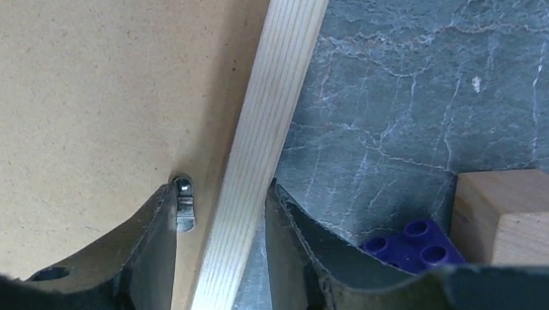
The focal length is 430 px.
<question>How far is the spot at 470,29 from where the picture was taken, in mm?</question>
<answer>Roughly 145 millimetres</answer>
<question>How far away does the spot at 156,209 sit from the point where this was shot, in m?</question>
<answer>Roughly 0.110 metres</answer>
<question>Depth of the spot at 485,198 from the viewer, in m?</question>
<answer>Roughly 0.148 metres</answer>
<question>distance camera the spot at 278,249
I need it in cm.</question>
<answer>Roughly 11.2 centimetres</answer>
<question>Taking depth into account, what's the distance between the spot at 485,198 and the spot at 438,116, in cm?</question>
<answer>Roughly 3.1 centimetres</answer>
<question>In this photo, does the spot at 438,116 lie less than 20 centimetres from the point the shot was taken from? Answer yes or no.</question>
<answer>Yes</answer>
